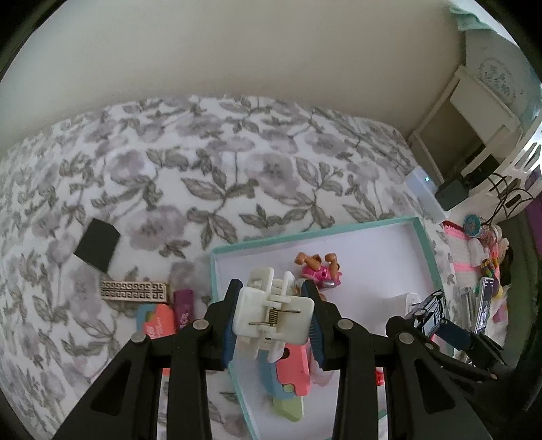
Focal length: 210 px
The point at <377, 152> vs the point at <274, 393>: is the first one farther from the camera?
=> Yes.
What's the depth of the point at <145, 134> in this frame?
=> 10.4 inches.
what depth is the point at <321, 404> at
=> 6.3 inches.
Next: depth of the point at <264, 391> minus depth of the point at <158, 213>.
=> -2.3 inches.
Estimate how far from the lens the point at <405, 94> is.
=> 13.8 inches.
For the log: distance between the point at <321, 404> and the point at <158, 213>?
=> 11.1 inches.
